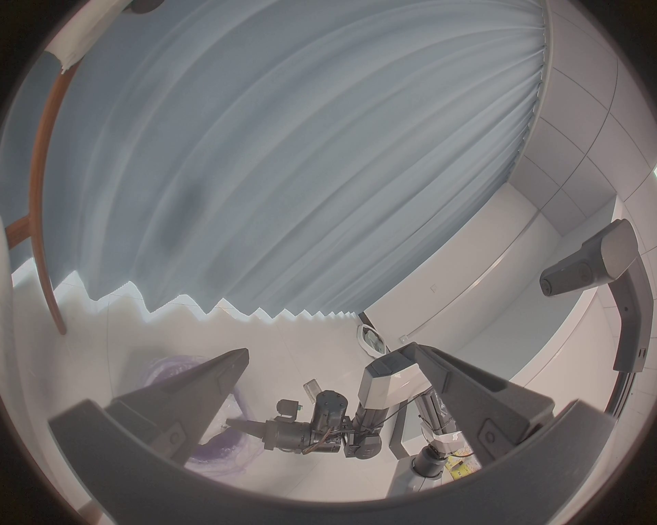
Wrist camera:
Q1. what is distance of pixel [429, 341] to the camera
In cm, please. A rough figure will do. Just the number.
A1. 182

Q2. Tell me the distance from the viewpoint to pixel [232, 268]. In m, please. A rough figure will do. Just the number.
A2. 0.56

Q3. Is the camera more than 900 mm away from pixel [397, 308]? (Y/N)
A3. Y

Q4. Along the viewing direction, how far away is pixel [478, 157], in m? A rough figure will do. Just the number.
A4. 0.74

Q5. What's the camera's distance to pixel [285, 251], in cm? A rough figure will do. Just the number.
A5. 68

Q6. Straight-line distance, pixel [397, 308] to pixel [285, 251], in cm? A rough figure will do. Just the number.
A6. 181

